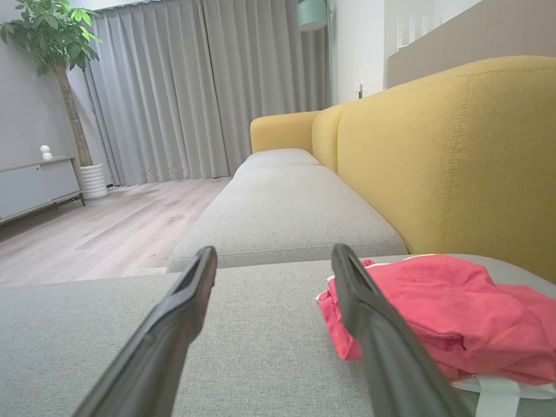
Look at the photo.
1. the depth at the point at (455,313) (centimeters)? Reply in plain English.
From the viewpoint of this photo, the point at (455,313) is 22 cm away.
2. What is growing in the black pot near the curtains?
A leafy plant, but its pot is white.
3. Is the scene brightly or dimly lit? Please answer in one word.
Brightly.
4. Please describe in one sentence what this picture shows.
Two dark gripper fingers extend over a grey sofa seat with a crumpled red cloth item on it, in a living room with a yellow sofa back, grey curtains, a potted plant and a light wood floor.
